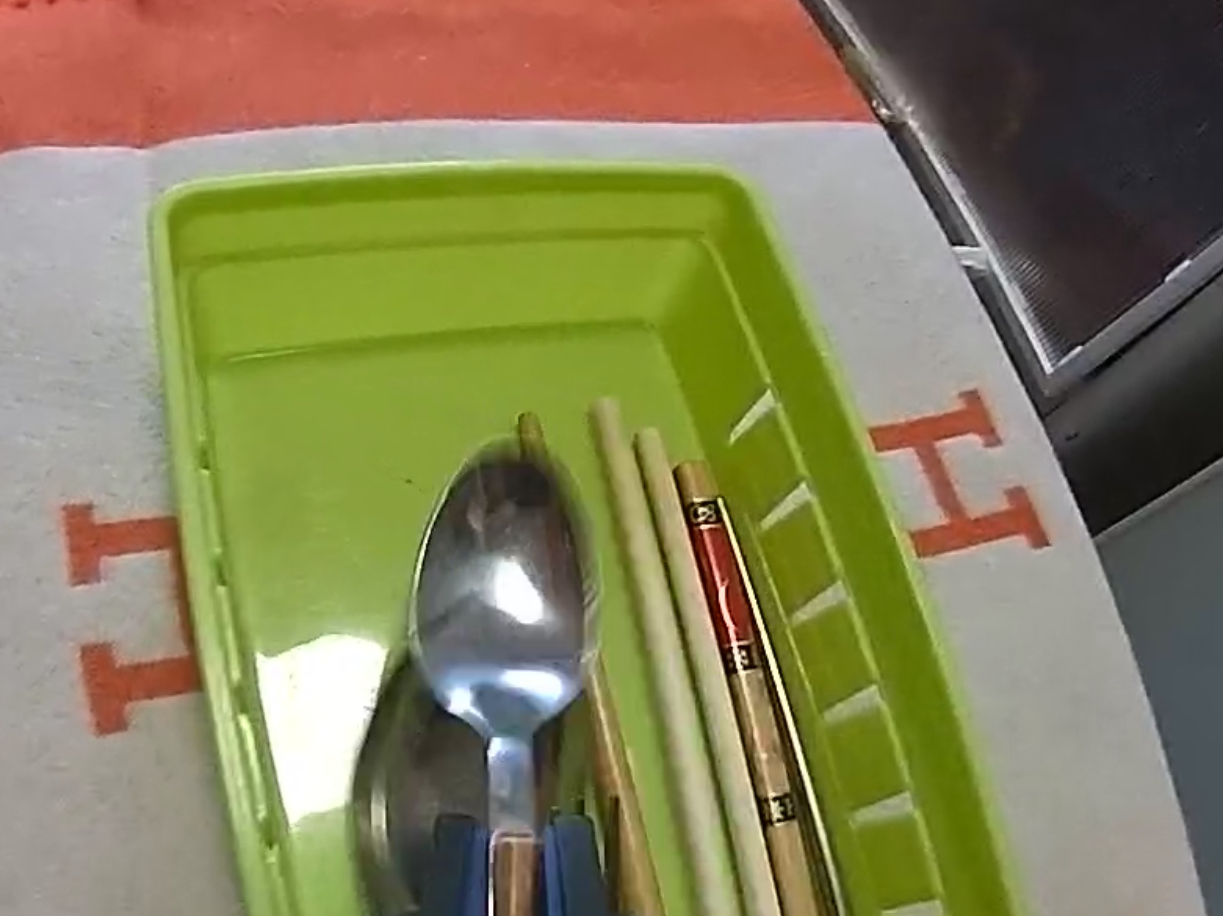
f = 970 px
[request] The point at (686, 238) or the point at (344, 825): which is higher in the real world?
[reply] the point at (686, 238)
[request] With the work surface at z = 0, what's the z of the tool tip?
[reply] 1.2 inches
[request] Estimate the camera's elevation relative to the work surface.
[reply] 6.3 inches
